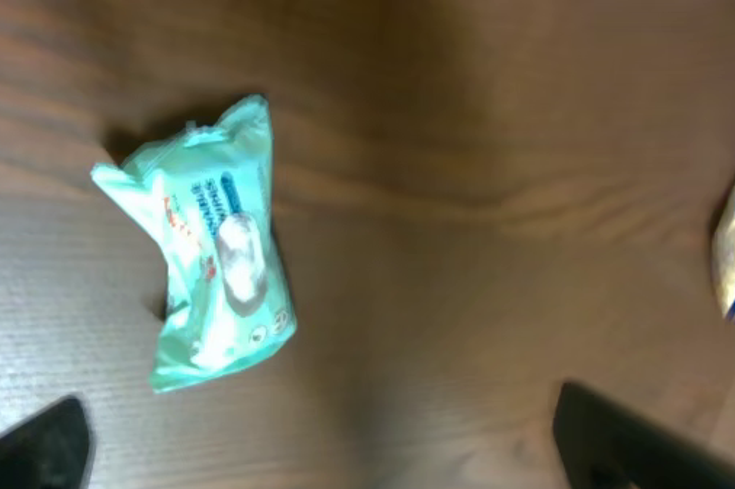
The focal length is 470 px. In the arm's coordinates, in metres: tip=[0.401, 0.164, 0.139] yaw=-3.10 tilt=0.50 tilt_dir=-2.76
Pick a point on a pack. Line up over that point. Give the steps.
Pack: pixel (215, 247)
Where the gripper would land: (182, 275)
Error right in the picture ≈ 0.012 m
Error up in the picture ≈ 0.013 m
Picture right, in the arm's axes = (cos(yaw), sin(yaw)) = (cos(-3.10), sin(-3.10)) = (-0.999, -0.042)
Picture up, in the arm's axes = (-sin(yaw), cos(yaw)) = (0.042, -0.999)
Move = error right * picture right + error up * picture up = 0.012 * (-0.999, -0.042) + 0.013 * (0.042, -0.999) = (-0.011, -0.013) m
New position = tip + move = (0.401, 0.164) + (-0.011, -0.013) = (0.390, 0.151) m
Length of the move = sqrt((-0.011)^2 + (-0.013)^2) = 0.017 m
Lined up to begin with (within 0.02 m)? 0.017 < 0.02, so yes
